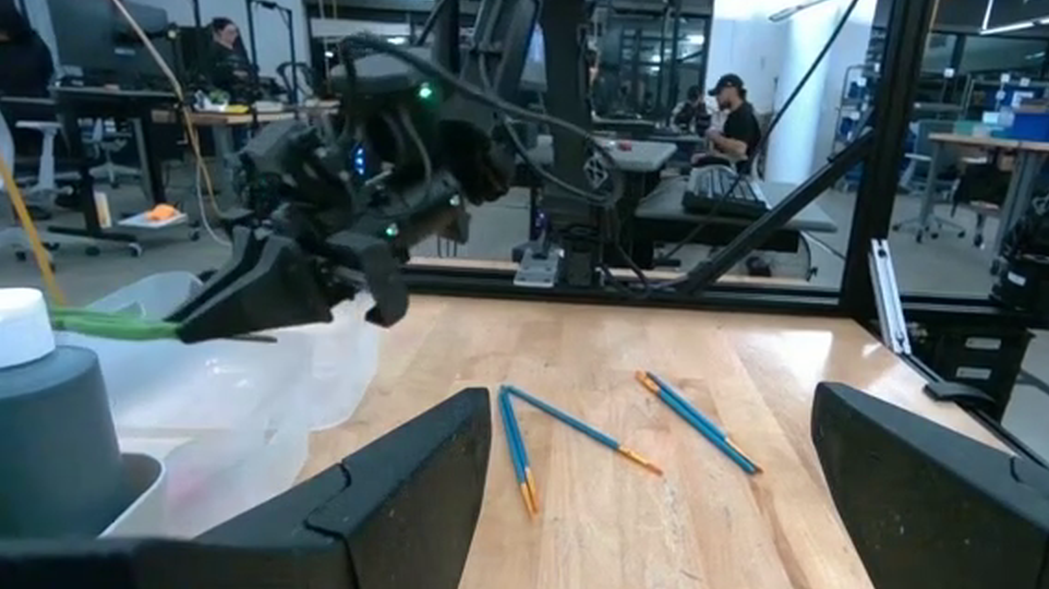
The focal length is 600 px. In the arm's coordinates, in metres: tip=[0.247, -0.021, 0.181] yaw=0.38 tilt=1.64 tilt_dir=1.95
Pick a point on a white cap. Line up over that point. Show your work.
White cap: pixel (23, 314)
Spot straight below the gripper: below the image
Offset right in the image ≈ -0.213 m
Offset up in the image ≈ 0.102 m
Image right, in the arm's axes = (cos(yaw), sin(yaw)) = (cos(0.38), sin(0.38)) = (0.929, 0.371)
Image up, in the arm's axes = (-sin(yaw), cos(yaw)) = (-0.371, 0.929)
Move = offset right * image right + offset up * image up = -0.213 * (0.929, 0.371) + 0.102 * (-0.371, 0.929) = (-0.236, 0.016) m
Target = tip + move = (0.247, -0.021) + (-0.236, 0.016) = (0.011, -0.005) m
Length of the move = sqrt((-0.236)^2 + 0.016^2) = 0.237 m
Lined up to begin with (within 0.02 m)? 0.237 >= 0.02, so no
